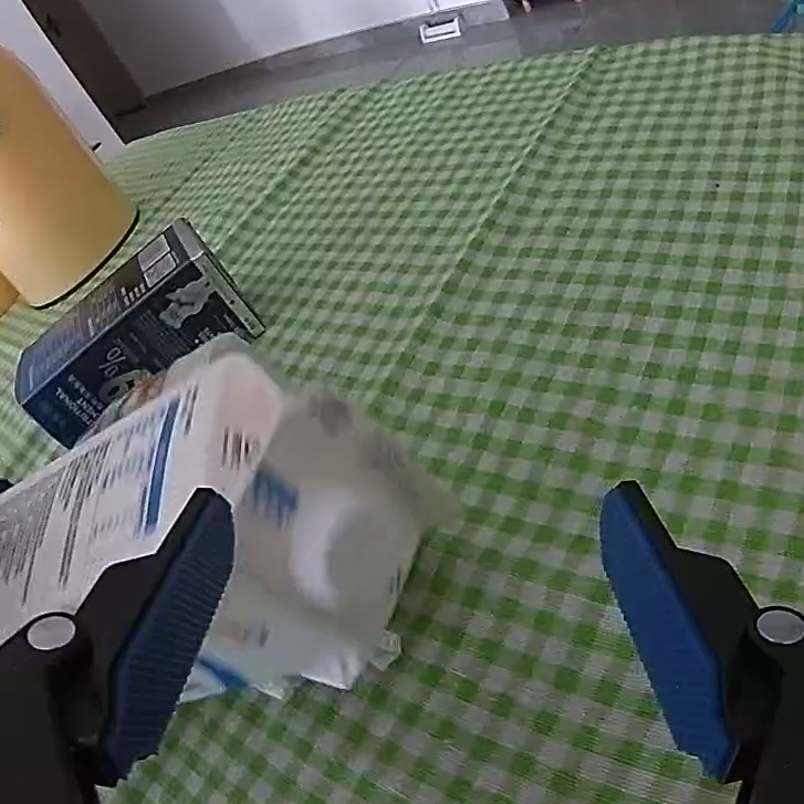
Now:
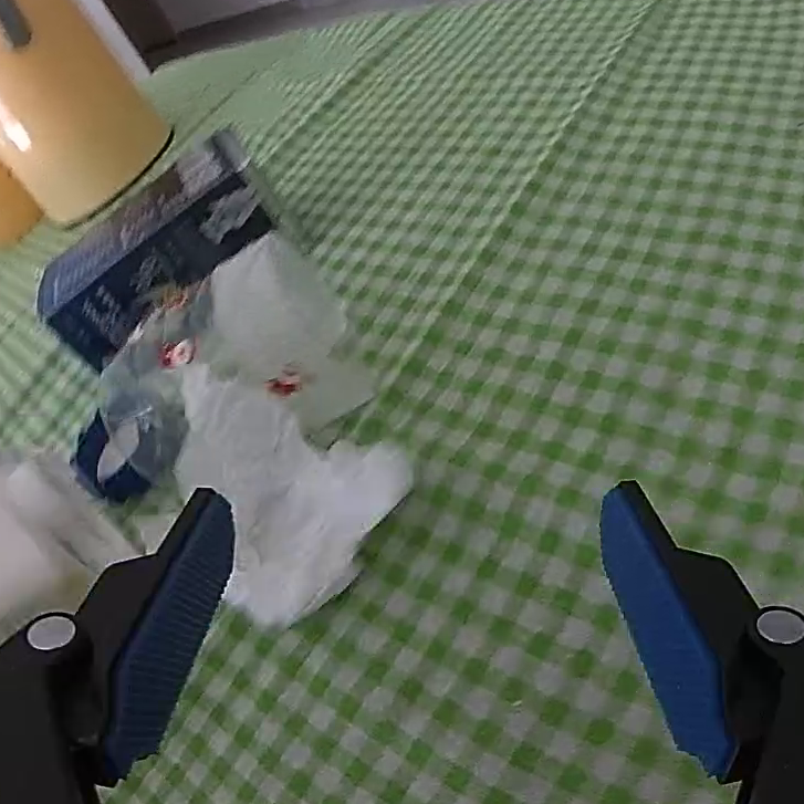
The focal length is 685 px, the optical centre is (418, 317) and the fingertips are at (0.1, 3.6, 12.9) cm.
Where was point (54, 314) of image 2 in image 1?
[30, 400]
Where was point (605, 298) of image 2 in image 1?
[530, 367]
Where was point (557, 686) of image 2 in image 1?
[546, 700]
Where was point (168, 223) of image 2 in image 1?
[131, 312]
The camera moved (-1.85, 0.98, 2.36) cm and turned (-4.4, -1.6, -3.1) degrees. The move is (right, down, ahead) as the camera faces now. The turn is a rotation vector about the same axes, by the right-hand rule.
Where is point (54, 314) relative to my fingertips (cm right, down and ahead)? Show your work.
Same point in image 1: (30, 400)
Lens distortion: too large to triangulate
Depth by eye ≈ 30.4 cm
Right of the camera ≈ -18.0 cm
Down from the camera ≈ -0.2 cm
Offset = (right, down, depth) - fingertips = (-18.0, -0.2, 30.4) - (0.1, 3.6, 12.9) = (-18.1, -3.8, 17.5) cm
Between the fingers? no
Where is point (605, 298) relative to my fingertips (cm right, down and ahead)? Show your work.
Same point in image 1: (530, 367)
Lens distortion: too large to triangulate
Depth by eye ≈ 24.6 cm
Right of the camera ≈ 6.9 cm
Down from the camera ≈ -0.7 cm
Offset = (right, down, depth) - fingertips = (6.9, -0.7, 24.6) - (0.1, 3.6, 12.9) = (6.8, -4.3, 11.7) cm
Between the fingers? no
